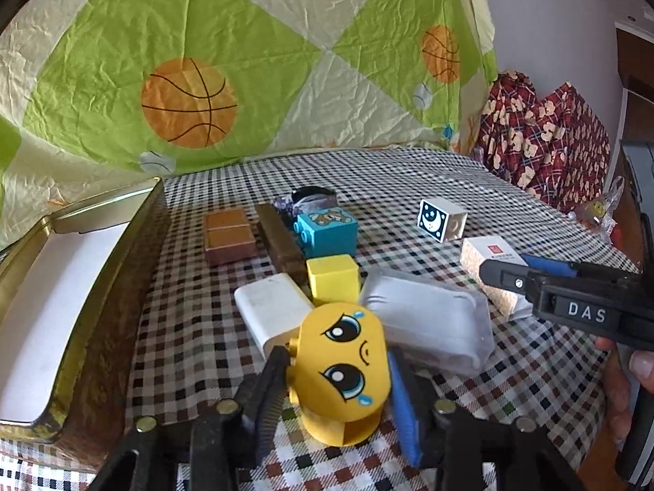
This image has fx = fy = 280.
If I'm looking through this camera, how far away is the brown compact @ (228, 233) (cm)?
21.7

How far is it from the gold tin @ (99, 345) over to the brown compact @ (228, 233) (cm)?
14.1

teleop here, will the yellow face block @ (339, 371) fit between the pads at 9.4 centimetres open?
Yes

